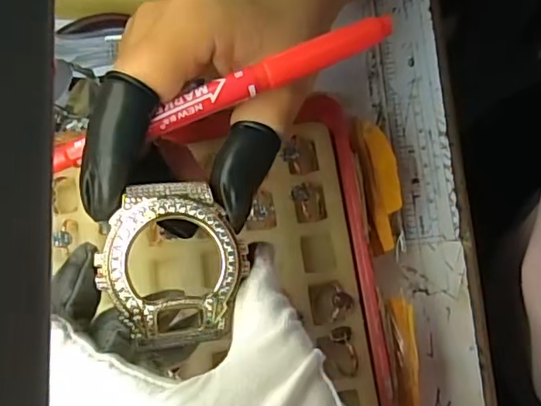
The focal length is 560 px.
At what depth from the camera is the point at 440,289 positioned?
278 mm

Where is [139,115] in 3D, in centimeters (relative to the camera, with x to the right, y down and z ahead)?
(-4.2, -2.8, 18.2)

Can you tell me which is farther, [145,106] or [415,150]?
[415,150]

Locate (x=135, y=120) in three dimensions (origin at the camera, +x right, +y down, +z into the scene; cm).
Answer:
(-4.3, -2.6, 18.1)

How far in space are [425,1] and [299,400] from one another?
250 millimetres

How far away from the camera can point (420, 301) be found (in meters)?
0.28

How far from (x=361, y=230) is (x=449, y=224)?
60mm

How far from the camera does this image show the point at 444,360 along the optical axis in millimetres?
267

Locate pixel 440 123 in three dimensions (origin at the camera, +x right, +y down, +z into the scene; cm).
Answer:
(9.1, -4.2, 30.5)

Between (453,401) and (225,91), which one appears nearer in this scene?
(225,91)

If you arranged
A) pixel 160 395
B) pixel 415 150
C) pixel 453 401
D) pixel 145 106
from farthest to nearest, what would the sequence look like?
pixel 415 150 > pixel 453 401 > pixel 145 106 > pixel 160 395

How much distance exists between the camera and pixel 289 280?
26.6 centimetres

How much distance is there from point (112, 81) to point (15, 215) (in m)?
0.35

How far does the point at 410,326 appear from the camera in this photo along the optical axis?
0.24 meters

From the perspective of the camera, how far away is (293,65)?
0.654ft

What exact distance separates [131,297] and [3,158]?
0.35 meters

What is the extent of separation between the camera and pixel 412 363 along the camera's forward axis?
0.759ft

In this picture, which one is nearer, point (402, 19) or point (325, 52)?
point (325, 52)

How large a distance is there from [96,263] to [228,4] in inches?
3.96

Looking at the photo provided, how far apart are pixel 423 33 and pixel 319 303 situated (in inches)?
6.51

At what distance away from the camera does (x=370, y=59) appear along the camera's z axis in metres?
0.32

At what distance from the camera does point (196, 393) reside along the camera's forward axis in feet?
0.50

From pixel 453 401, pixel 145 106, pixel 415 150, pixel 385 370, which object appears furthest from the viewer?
pixel 415 150
